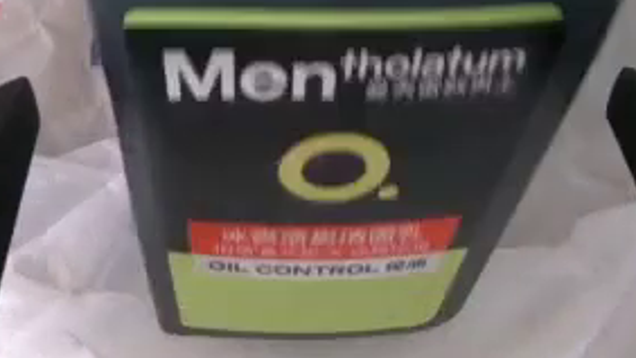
1. Verify: the spot at column 427, row 43 has smaller depth from the camera than the spot at column 562, row 305.
yes
2. Give me the range from the camera to the spot at column 481, row 345. A rough figure will do.
180 millimeters
3. What is the depth value of the spot at column 186, row 113? A rough figure will do.
86 millimeters
4. Depth check: which is nearer the camera, the spot at column 210, row 70 or the spot at column 440, row 356?
the spot at column 210, row 70
5. distance from camera to the spot at column 506, row 55? A rough figure will do.
82 millimeters
